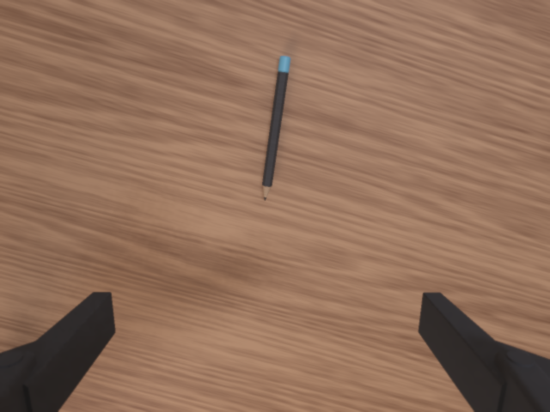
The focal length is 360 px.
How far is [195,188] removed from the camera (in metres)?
0.384

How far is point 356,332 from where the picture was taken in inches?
17.00

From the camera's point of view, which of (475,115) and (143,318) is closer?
(475,115)

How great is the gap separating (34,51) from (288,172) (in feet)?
0.903

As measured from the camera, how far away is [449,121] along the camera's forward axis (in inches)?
14.36

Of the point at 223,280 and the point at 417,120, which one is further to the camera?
the point at 223,280

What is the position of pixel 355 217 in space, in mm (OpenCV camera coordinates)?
(89, 13, 392)

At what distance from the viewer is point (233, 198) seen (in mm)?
387

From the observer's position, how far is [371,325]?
1.408 ft

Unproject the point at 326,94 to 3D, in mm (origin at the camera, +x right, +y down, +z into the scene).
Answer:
(51, -112, 358)

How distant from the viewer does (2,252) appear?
0.404 meters

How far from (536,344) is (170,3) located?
56.2cm

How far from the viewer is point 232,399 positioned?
459 mm

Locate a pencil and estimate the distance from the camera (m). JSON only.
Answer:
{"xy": [276, 123], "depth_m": 0.355}

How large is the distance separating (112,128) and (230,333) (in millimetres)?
269

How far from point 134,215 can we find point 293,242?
17.8 centimetres

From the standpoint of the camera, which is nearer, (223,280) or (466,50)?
(466,50)

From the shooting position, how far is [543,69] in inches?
13.83
